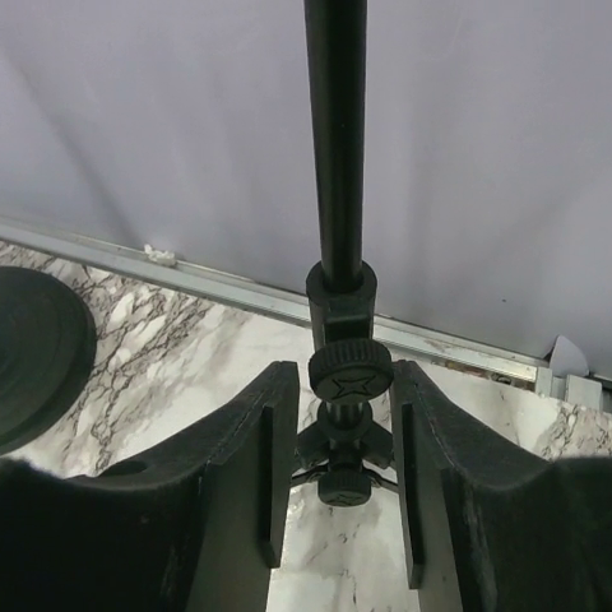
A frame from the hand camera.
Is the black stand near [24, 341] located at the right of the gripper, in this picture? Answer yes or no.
no

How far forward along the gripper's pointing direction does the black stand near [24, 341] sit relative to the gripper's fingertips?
~0.076 meters

